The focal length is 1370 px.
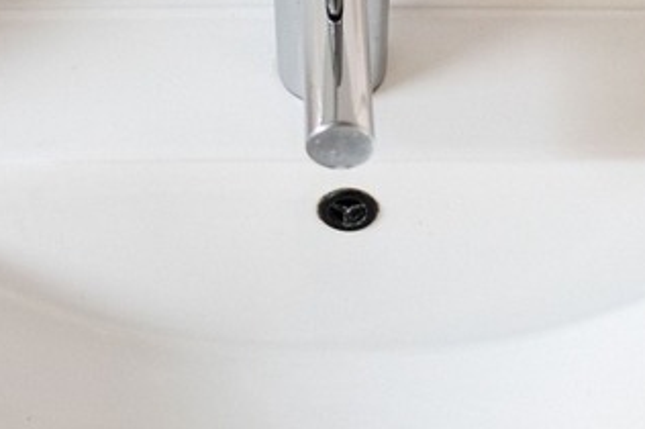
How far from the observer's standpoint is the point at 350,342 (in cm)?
76

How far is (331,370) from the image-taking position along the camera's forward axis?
759mm

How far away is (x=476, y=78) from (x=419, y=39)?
45mm

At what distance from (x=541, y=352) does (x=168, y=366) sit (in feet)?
0.67

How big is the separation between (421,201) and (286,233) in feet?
0.24

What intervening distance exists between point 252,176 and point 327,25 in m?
0.15

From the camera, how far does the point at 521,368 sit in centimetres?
75

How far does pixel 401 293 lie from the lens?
0.74m

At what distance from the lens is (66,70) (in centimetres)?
77

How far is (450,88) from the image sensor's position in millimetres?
748

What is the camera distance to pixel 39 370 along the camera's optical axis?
73 centimetres

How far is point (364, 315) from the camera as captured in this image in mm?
750

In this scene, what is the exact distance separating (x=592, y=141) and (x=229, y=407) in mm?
241

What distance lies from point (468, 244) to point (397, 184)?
2.0 inches

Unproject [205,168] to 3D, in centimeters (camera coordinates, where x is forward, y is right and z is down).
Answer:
(71, -6, -2)

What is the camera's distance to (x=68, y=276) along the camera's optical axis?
0.74m

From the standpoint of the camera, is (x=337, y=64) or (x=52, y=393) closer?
(x=337, y=64)

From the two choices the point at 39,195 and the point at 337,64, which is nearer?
the point at 337,64

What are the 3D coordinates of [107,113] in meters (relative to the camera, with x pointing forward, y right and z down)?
(0.74, -0.12, -0.05)

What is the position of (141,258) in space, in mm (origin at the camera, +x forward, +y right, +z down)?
(738, -97, 24)

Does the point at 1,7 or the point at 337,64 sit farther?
the point at 1,7
